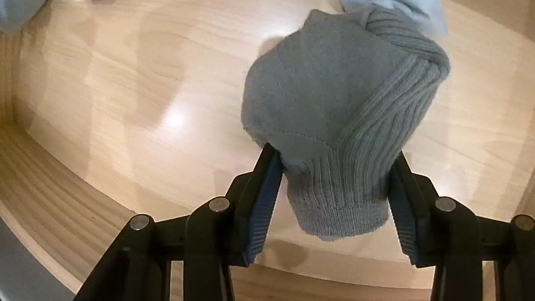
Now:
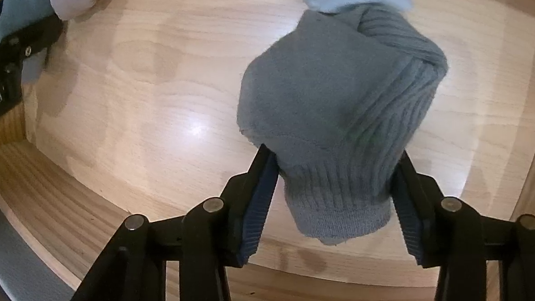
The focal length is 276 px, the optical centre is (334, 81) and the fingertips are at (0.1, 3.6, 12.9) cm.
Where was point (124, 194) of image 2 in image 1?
[123, 190]
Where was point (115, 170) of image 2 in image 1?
[117, 164]
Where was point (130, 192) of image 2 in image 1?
[131, 188]
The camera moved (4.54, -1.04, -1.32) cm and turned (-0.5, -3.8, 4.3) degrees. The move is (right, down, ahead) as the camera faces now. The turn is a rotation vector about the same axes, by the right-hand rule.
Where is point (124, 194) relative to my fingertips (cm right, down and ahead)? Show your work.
In image 1: (123, 190)
Lens distortion: too large to triangulate
Depth: about 13.7 cm
Right of the camera: about -14.5 cm
Down from the camera: about 7.8 cm
From the fingertips = (right, down, depth) - fingertips = (-14.5, 7.8, 13.7) - (0.1, 3.6, 12.9) = (-14.6, 4.2, 0.8) cm
Between the fingers? no
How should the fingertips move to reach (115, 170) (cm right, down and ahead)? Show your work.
In image 1: (117, 164)
Lens distortion: too large to triangulate
Depth: about 13.5 cm
Right of the camera: about -14.7 cm
Down from the camera: about 6.0 cm
From the fingertips = (right, down, depth) - fingertips = (-14.7, 6.0, 13.5) - (0.1, 3.6, 12.9) = (-14.8, 2.4, 0.6) cm
Between the fingers? no
